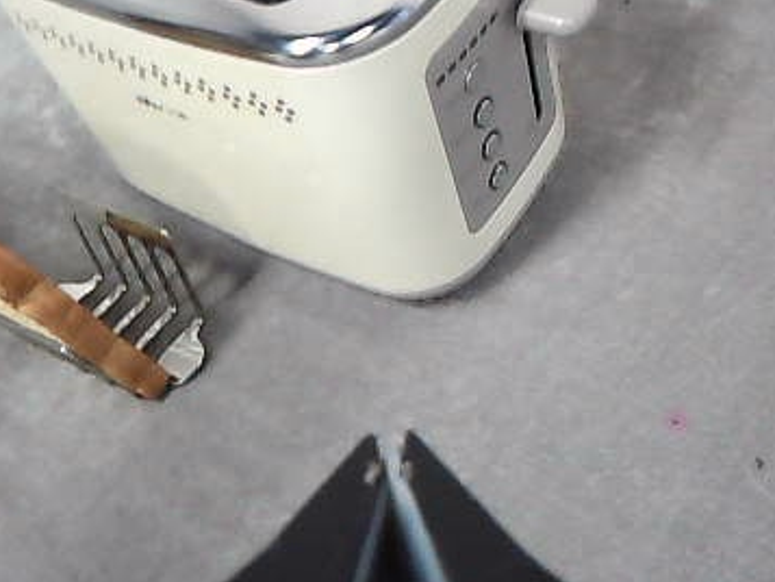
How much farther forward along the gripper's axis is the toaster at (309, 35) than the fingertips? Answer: approximately 25.1 cm
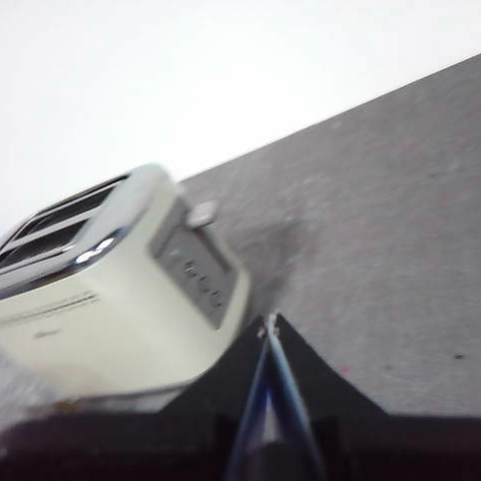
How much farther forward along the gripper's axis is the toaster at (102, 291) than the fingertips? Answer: approximately 21.4 cm
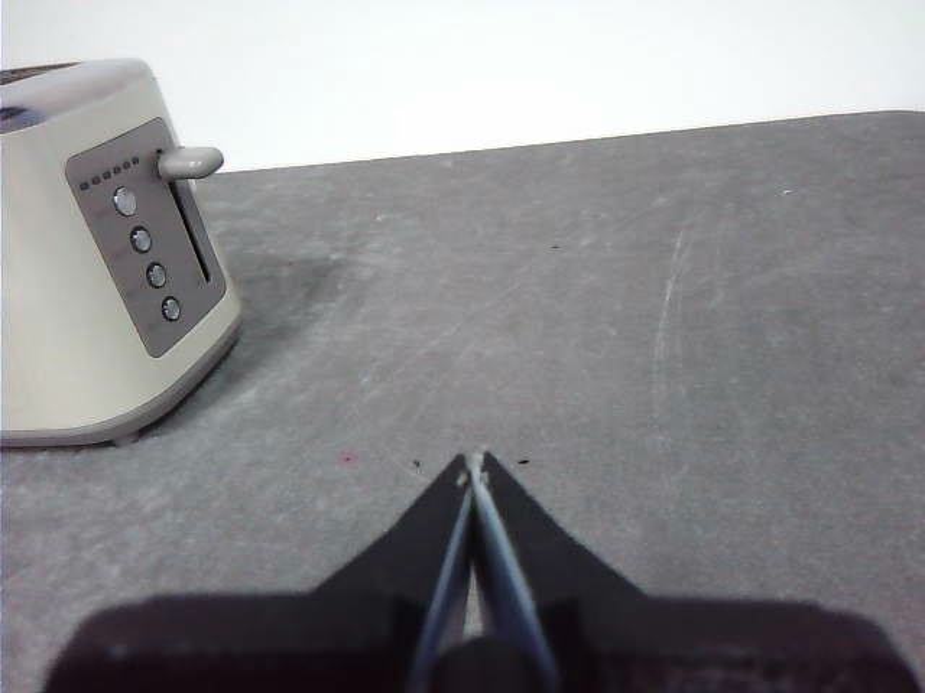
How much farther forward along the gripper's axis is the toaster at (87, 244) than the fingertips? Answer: approximately 20.4 cm
